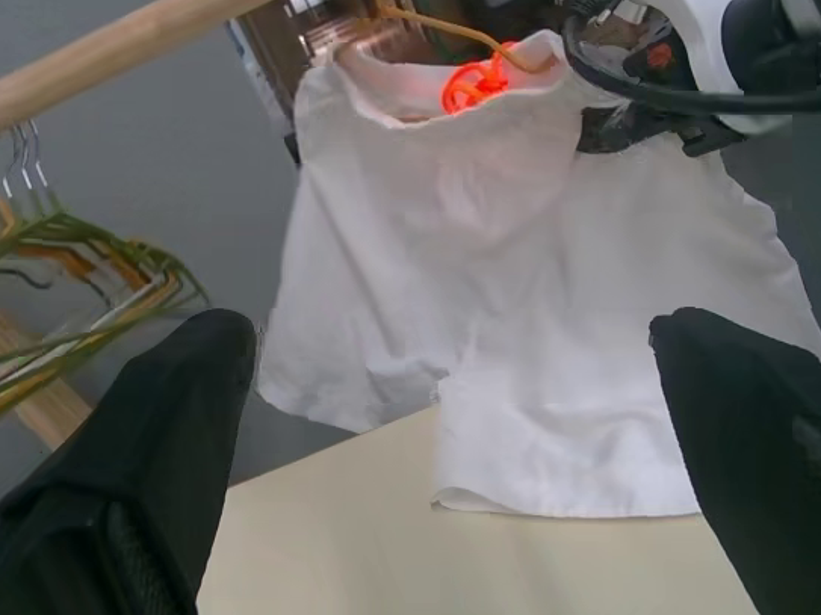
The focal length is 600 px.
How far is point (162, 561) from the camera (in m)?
0.065
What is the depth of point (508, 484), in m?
0.354
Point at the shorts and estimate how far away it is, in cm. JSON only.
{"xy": [526, 299], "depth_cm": 43.7}
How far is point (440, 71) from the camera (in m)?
0.393
